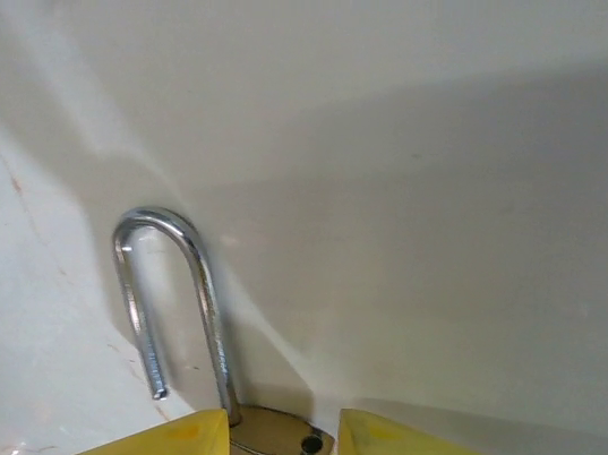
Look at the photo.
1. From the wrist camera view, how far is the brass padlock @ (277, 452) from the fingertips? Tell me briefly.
The distance from the fingertips to the brass padlock @ (277, 452) is 0.009 meters.
